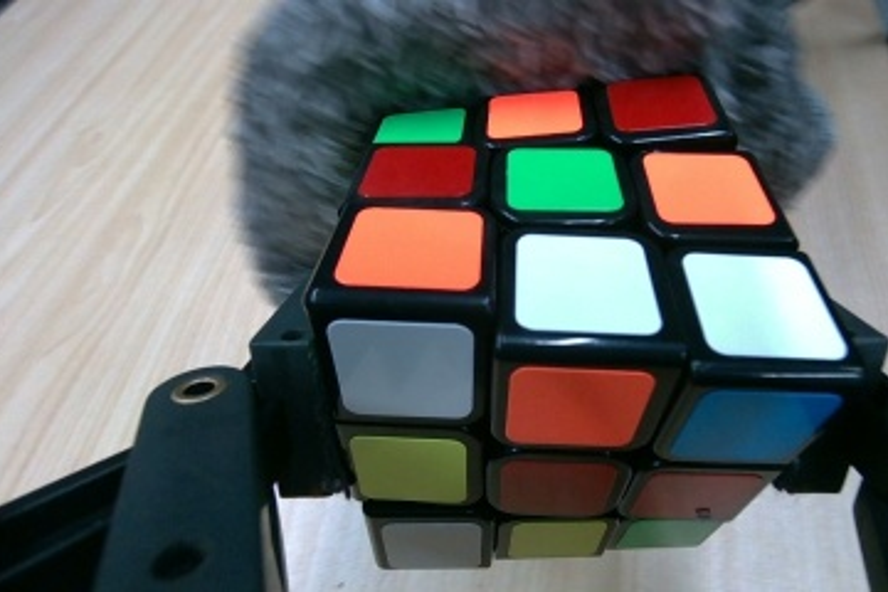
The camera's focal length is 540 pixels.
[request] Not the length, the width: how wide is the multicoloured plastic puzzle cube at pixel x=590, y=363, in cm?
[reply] Approx. 6.5 cm.
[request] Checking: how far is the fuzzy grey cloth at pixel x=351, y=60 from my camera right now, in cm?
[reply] Approx. 9.8 cm.
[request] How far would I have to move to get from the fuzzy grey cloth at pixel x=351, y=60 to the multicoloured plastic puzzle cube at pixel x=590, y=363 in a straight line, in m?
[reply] Approx. 0.074 m.
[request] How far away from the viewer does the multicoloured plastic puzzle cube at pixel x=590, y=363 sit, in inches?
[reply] Approx. 2.4 in.
